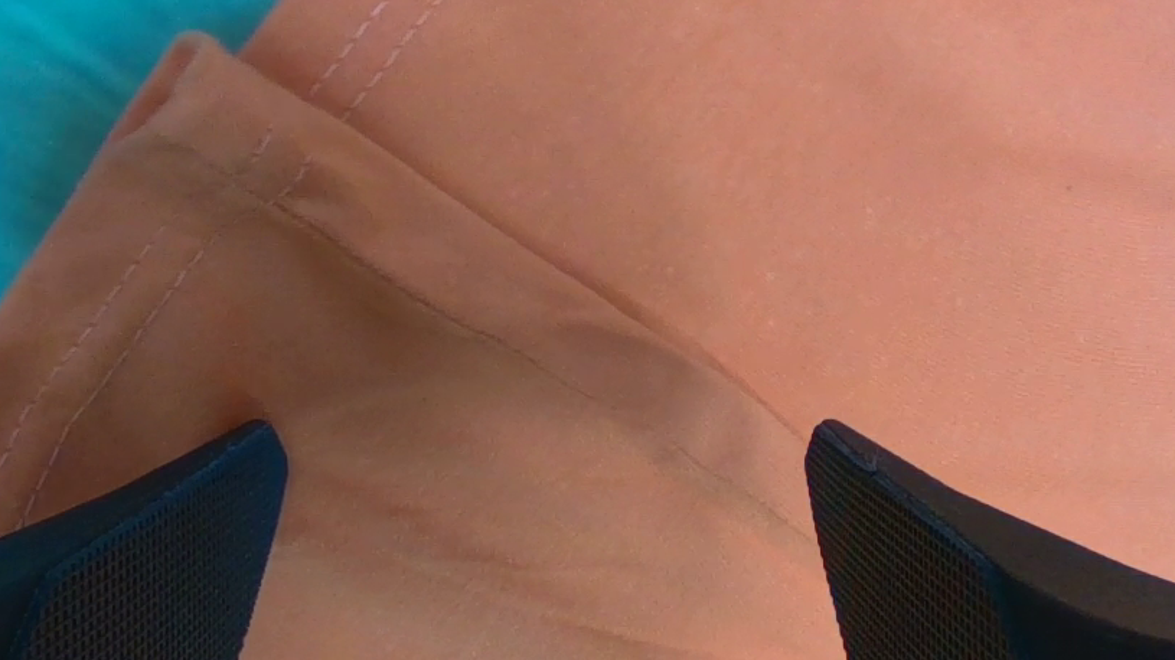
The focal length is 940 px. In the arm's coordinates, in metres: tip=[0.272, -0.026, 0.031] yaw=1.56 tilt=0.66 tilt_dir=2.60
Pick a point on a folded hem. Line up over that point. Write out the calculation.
Folded hem: at (515, 360)
Where the gripper would land: (516, 417)
Gap right in the picture: about 0.000 m
Gap up in the picture: about 0.010 m
Picture right, in the arm's axes = (cos(yaw), sin(yaw)) = (cos(1.56), sin(1.56)) = (0.011, 1.000)
Picture up, in the arm's axes = (-sin(yaw), cos(yaw)) = (-1.000, 0.011)
Move = gap right * picture right + gap up * picture up = 0.000 * (0.011, 1.000) + 0.010 * (-1.000, 0.011) = (-0.010, 0.000) m
New position = tip + move = (0.272, -0.026) + (-0.010, 0.000) = (0.262, -0.026) m
Distance to move = sqrt((-0.010)^2 + 0.000^2) = 0.010 m
Lined up already (within 0.02 m)? 0.010 < 0.02, so yes
